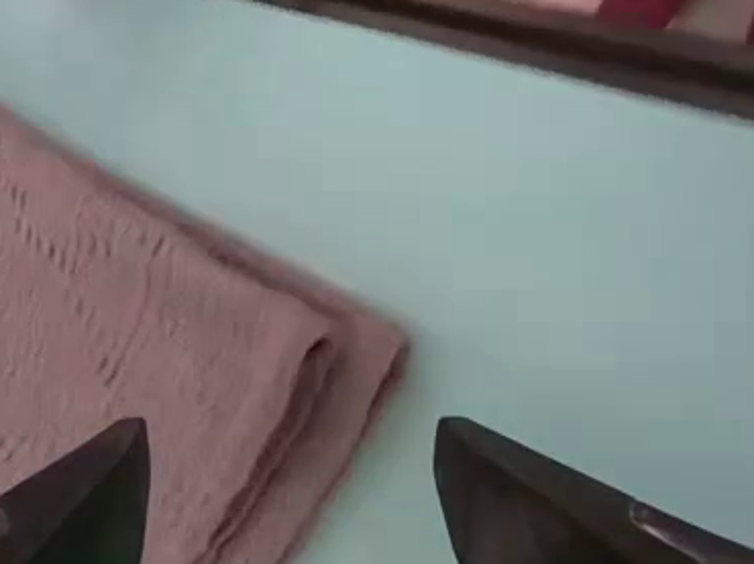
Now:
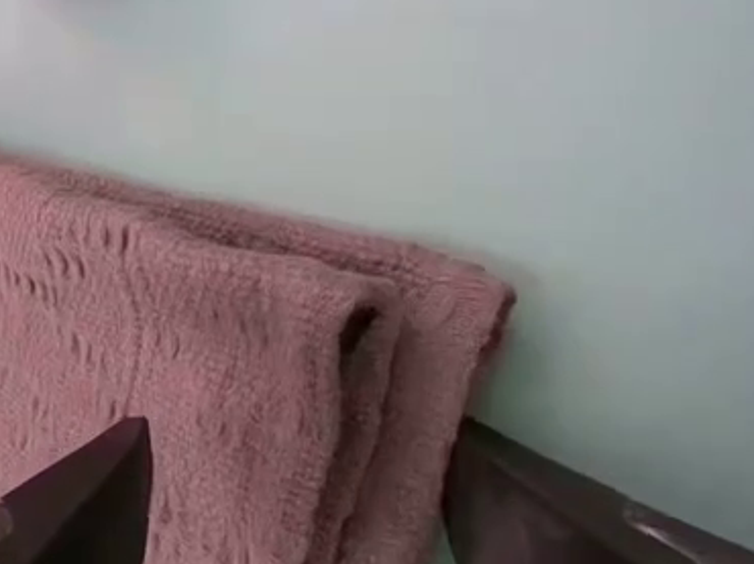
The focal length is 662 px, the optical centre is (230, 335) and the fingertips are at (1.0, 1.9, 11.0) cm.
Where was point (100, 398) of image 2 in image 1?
[94, 352]
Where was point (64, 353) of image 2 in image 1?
[67, 309]
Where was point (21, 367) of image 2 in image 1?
[20, 312]
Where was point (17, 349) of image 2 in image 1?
[19, 296]
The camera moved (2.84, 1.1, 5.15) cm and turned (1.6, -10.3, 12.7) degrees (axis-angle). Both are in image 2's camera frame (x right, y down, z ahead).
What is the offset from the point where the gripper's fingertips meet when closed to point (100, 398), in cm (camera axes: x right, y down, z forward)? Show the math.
Same point in image 1: (94, 352)
Lens distortion: small
Corrected for the turn = (94, 352) rotated by (-1.6, 10.3, -12.7) degrees = (223, 386)
Disparity in x = 223 - 100 = 123 px
Pixels from centre = 223 - 230 = -7 px
Depth = (focal length * move right - pixels from centre * move ahead) / disparity = (662 * 2.84 - (-7) * 5.15) / 123 = (1880.08 - (-36.05)) / 123 = 1916.13 / 123 = 15.6 cm
Right of the camera = (x - centre x) * depth / focal length = (100 - 230) * 15.6 / 662 = -3.1 cm
Down from the camera = (y - centre y) * depth / focal length = (398 - 335) * 15.6 / 662 = 1.5 cm
Offset = (right, down, depth) - fingertips = (-3.1, 1.5, 15.6) - (1.0, 1.9, 11.0) = (-4.1, -0.4, 4.6) cm
Between the fingers? no
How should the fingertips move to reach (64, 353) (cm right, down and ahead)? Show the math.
Same point in image 1: (67, 309)
Lens distortion: small
Corrected for the turn = (67, 309) rotated by (-1.6, 10.3, -12.7) degrees = (189, 350)
Disparity in x = 189 - 64 = 125 px
Pixels from centre = 189 - 230 = -41 px
Depth = (focal length * move right - pixels from centre * move ahead) / disparity = (662 * 2.84 - (-41) * 5.15) / 125 = (1880.08 - (-211.15)) / 125 = 2091.23 / 125 = 16.7 cm
Right of the camera = (x - centre x) * depth / focal length = (64 - 230) * 16.7 / 662 = -4.2 cm
Down from the camera = (y - centre y) * depth / focal length = (353 - 335) * 16.7 / 662 = 0.5 cm
Offset = (right, down, depth) - fingertips = (-4.2, 0.5, 16.7) - (1.0, 1.9, 11.0) = (-5.2, -1.4, 5.7) cm
Between the fingers? no
